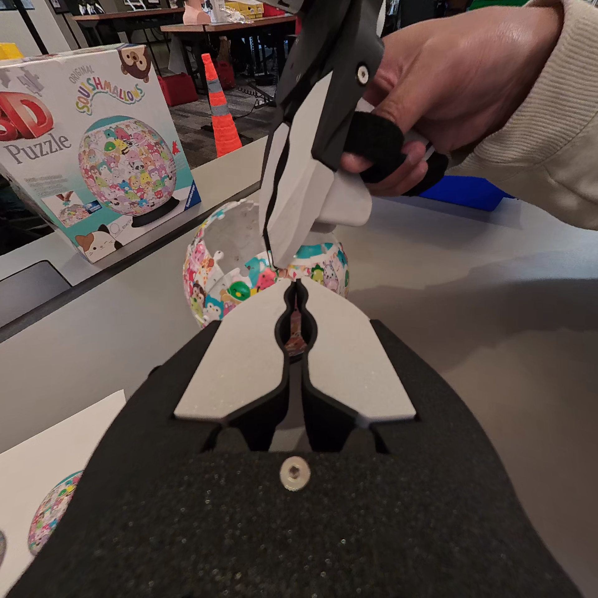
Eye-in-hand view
Give an estimate of the distance between the surface at (317, 4) and the surface at (527, 211).
[1] 0.187 meters
[2] 0.402 meters
[3] 0.862 meters
Answer:
2
quick q: the surface at (572, 424) farther from cam than the surface at (364, 386)?
[1] Yes
[2] No
Answer:
1
Tell me how far it is between the surface at (572, 424) and the surface at (340, 109).
[1] 0.060 meters
[2] 0.577 meters
[3] 0.128 meters
[4] 0.271 meters
Answer:
4
